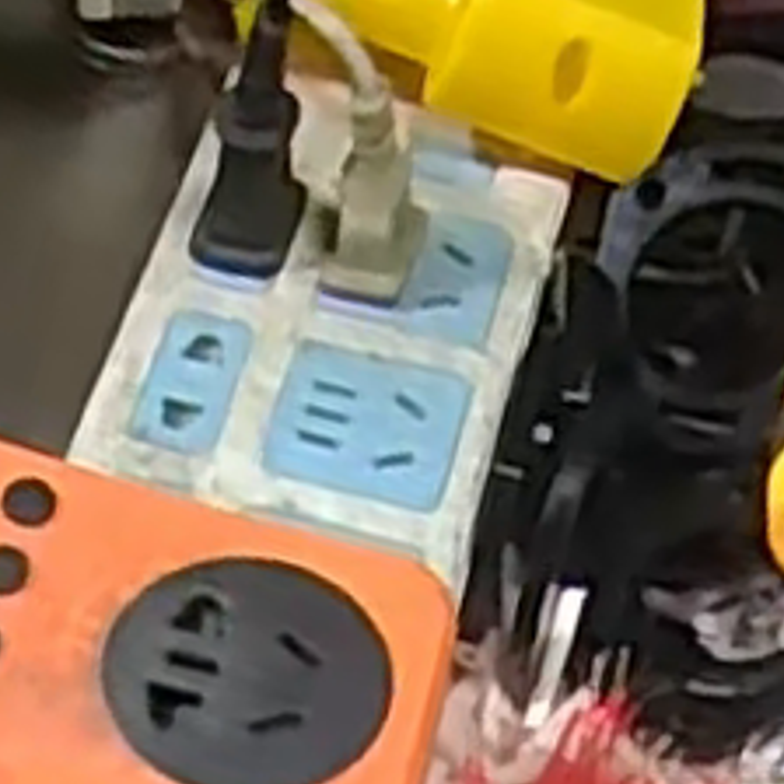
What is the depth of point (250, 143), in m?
0.38
